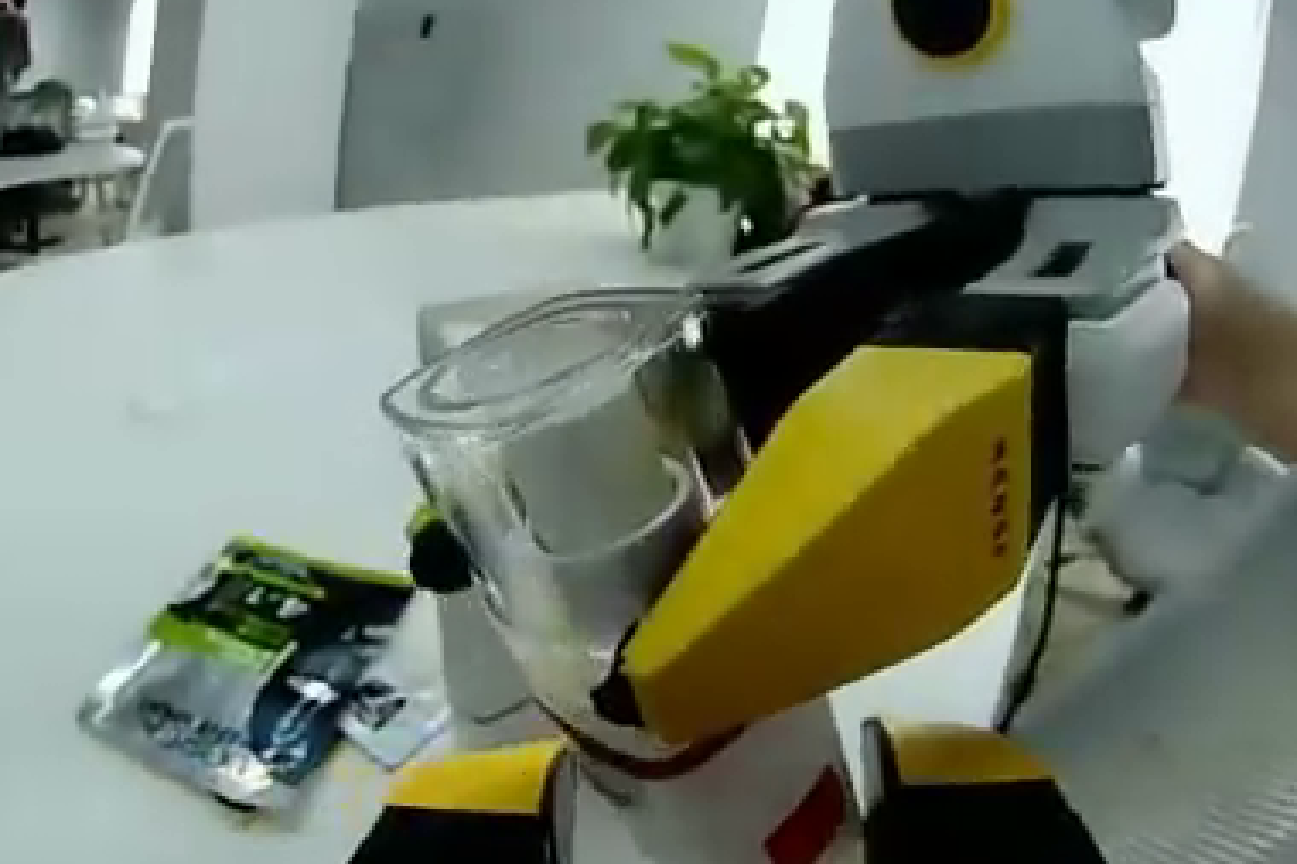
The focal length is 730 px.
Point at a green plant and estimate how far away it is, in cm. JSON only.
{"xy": [725, 138], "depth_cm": 104.4}
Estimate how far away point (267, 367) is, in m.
0.540
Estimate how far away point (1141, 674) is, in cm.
24.5
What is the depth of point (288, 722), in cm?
23.5
